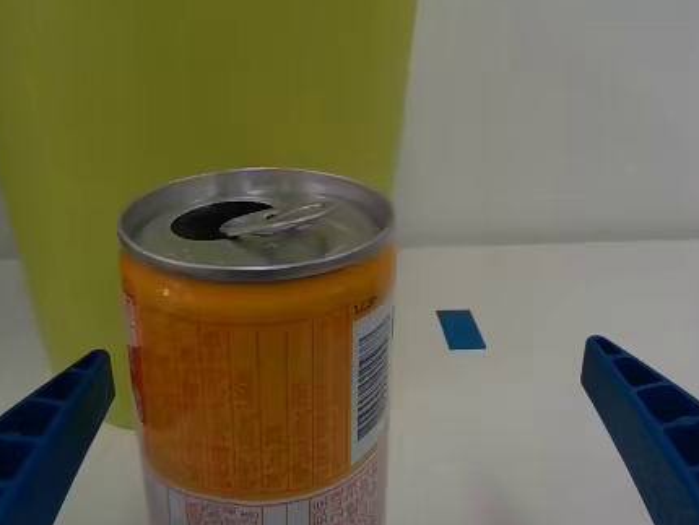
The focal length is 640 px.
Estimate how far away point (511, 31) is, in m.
0.385
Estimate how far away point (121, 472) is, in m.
0.232
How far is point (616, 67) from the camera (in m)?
0.400
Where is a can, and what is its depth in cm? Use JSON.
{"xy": [257, 420], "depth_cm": 10.6}
